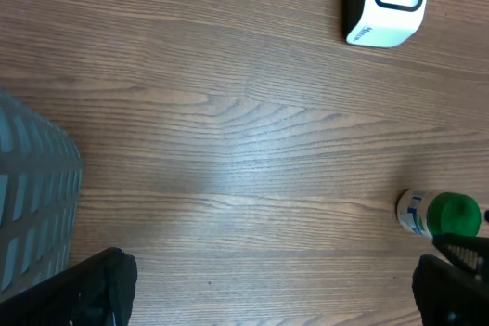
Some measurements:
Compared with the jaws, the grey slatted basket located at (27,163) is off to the left.
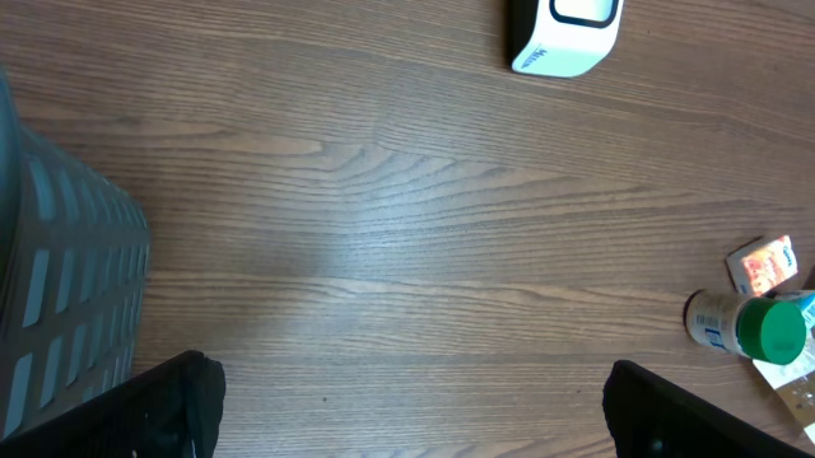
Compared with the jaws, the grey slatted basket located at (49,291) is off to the left.
